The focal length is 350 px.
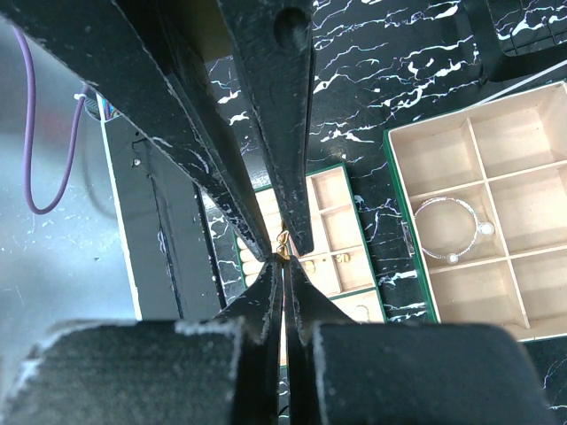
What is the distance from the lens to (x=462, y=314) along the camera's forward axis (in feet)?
1.215

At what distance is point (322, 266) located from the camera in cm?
41.6

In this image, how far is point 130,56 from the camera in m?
0.070

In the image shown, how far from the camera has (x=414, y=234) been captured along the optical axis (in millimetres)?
344

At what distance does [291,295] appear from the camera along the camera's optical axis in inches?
3.87

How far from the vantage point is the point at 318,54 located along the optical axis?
44.7 cm

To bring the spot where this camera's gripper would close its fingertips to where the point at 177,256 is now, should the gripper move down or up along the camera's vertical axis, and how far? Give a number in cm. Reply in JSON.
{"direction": "down", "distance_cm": 3.5}

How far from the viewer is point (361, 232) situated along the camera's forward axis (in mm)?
390

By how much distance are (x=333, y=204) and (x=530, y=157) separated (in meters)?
0.217

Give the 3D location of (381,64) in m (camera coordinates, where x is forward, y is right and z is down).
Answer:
(0.425, 0.116, -0.188)

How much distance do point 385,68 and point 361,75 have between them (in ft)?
0.097

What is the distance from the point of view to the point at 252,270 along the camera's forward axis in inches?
16.71

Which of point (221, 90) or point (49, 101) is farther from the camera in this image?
point (49, 101)

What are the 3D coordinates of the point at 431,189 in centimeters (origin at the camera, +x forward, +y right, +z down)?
(39.1, 16.4, -3.0)

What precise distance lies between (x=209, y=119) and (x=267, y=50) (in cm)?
2.8

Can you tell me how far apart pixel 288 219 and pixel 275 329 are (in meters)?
0.043

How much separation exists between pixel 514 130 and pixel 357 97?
0.178m

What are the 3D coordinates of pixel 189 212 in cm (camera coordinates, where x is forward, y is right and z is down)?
(47.2, -13.3, -0.4)

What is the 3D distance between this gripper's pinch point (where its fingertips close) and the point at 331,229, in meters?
0.273

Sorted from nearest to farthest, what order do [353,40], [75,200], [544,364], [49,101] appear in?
[544,364] < [353,40] < [75,200] < [49,101]

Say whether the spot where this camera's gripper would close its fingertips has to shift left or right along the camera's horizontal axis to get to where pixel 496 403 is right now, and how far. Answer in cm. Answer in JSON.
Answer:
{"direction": "right", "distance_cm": 2.0}

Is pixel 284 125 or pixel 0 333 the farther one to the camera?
pixel 0 333

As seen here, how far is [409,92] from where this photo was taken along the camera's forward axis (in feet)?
1.356

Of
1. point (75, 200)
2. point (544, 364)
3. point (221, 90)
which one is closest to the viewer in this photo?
point (544, 364)

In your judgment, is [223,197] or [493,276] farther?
[493,276]

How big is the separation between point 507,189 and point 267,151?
369 mm

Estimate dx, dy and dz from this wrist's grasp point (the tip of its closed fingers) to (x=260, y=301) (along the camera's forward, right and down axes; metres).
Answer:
(-0.057, -0.005, 0.003)
